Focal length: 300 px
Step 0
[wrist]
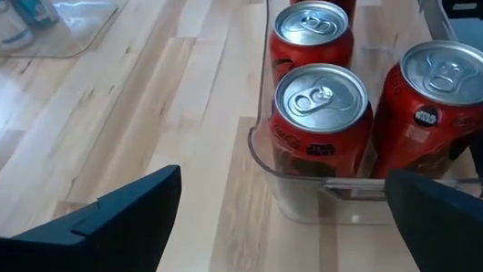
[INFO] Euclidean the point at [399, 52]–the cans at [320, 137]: 27.1 centimeters.
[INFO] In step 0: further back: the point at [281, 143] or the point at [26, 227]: The point at [26, 227].
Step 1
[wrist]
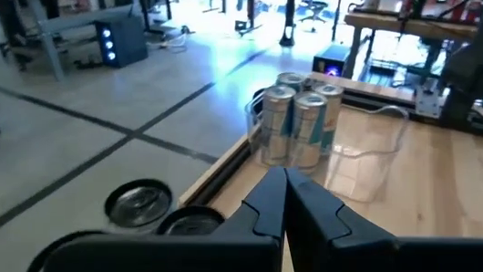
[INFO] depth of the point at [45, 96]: 264.4 centimeters.
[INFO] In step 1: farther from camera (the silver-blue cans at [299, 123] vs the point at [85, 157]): The point at [85, 157].
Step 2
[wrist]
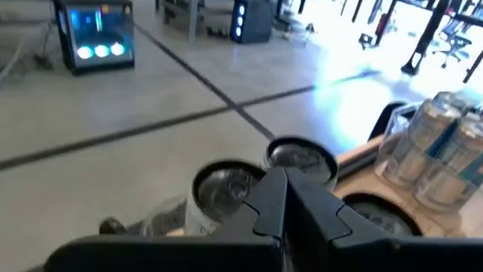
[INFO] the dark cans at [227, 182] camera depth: 18.9 centimeters.
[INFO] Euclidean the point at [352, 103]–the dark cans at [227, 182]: 264.5 centimeters.
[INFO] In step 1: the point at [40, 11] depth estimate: 261.3 centimeters.
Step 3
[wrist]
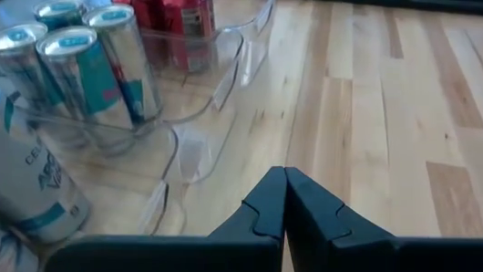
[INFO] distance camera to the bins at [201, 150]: 36.4 centimeters.
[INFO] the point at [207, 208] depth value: 31.1 centimeters.
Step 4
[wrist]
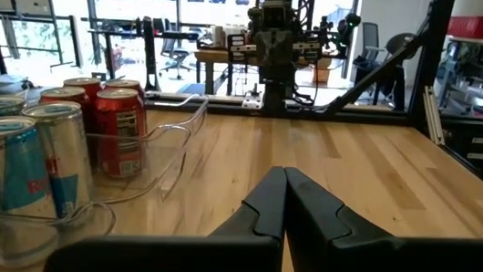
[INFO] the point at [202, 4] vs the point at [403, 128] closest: The point at [403, 128].
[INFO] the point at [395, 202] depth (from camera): 37.5 centimeters.
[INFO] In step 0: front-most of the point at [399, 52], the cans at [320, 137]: The cans at [320, 137].
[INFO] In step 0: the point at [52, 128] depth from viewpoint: 37.4 centimeters.
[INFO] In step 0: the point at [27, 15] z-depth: 47.2 centimeters.
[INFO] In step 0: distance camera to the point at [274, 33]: 22.0 centimeters.
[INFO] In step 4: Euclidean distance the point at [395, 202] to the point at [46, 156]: 40.9 centimeters.
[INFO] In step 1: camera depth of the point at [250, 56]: 361.0 centimeters.
